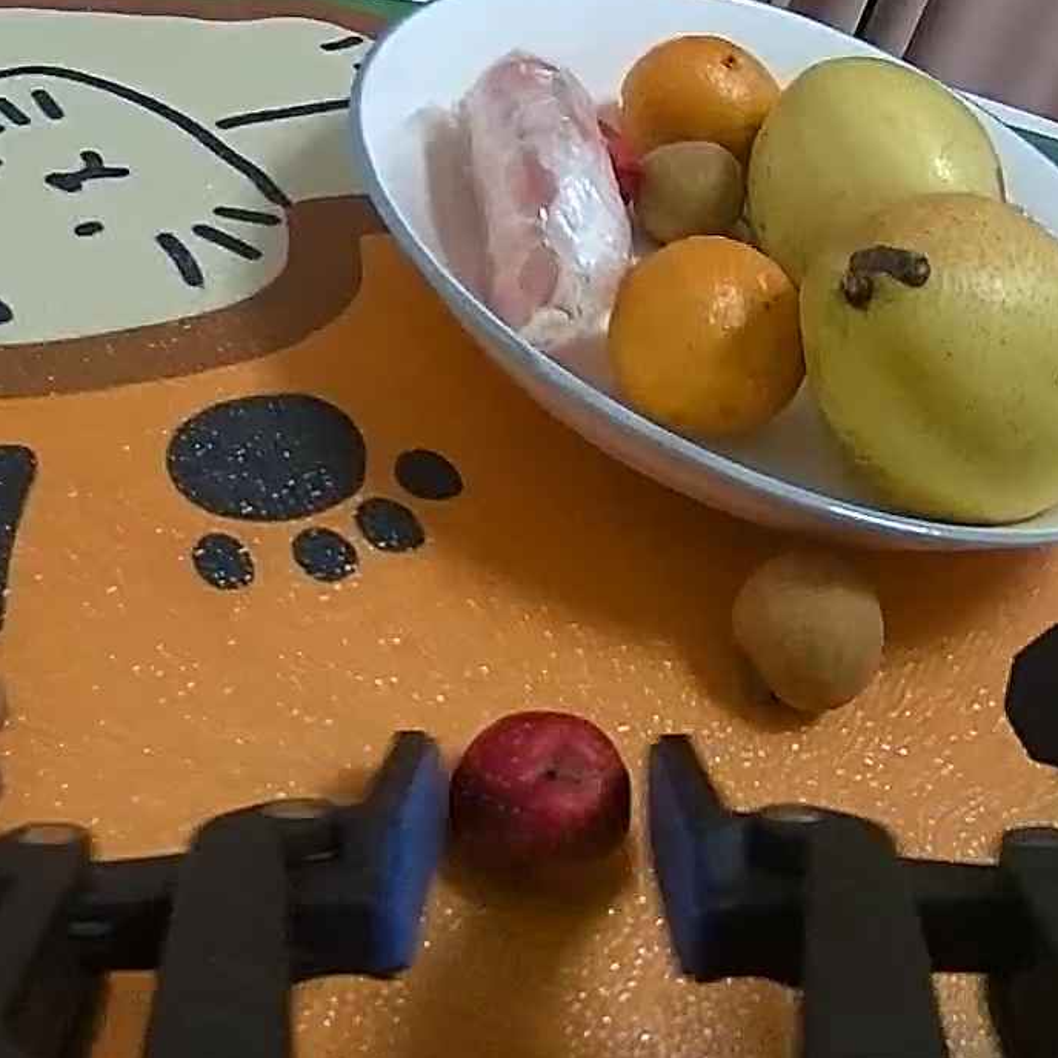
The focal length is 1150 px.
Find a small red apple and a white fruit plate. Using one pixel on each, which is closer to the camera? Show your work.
Small red apple: pixel (538, 786), depth ≈ 15.6 cm
White fruit plate: pixel (589, 23), depth ≈ 29.9 cm
Comparison: 15.6 < 29.9
Closer: small red apple
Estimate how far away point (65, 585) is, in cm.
18.1
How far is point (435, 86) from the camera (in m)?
0.255
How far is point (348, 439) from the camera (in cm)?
22.0
